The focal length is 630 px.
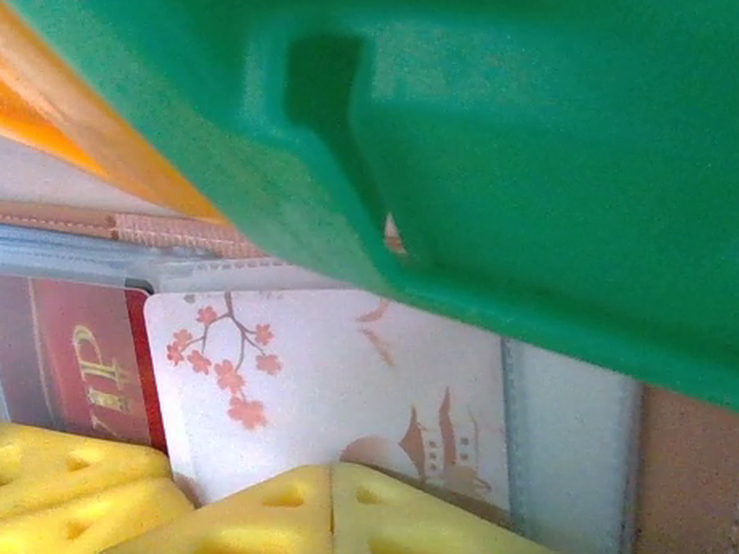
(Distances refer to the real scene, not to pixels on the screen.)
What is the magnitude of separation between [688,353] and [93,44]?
38 mm

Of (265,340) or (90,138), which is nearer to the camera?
(90,138)

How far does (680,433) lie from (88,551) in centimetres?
7.6

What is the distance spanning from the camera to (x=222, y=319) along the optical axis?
0.095 meters

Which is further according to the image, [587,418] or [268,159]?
[587,418]

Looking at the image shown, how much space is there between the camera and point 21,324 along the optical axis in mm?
125

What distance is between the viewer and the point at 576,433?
7.8 cm

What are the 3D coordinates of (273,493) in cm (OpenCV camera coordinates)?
(-1.2, 2.8, 8.0)

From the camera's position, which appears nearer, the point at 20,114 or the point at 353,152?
the point at 353,152

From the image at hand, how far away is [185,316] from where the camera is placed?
9.7 centimetres

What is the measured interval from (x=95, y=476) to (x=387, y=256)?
7.7cm

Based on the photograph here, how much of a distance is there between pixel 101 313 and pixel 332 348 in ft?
0.160

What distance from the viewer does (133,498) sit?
9.1 cm

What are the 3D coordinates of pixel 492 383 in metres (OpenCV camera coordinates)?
(0.015, 0.013, 0.081)

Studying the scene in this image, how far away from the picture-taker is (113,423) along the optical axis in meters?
0.116

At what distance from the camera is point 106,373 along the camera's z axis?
0.114 meters

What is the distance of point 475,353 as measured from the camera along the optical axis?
0.265ft

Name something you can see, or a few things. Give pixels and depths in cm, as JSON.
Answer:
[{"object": "green bin", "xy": [536, 80], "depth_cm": 2.9}, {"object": "white blossom card", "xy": [327, 369], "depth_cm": 8.9}]
